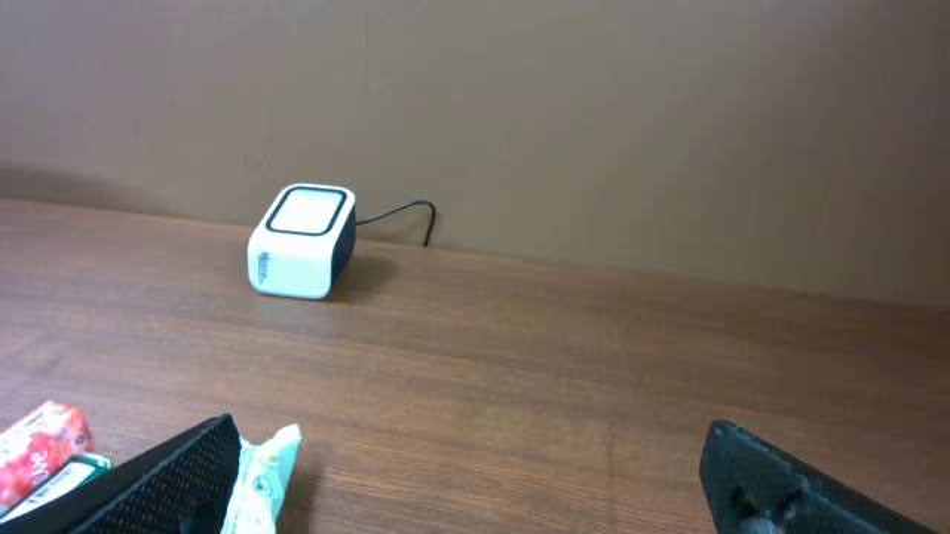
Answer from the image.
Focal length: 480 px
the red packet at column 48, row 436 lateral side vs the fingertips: left
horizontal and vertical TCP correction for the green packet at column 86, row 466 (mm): 210 left / 137 down
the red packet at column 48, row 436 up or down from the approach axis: down
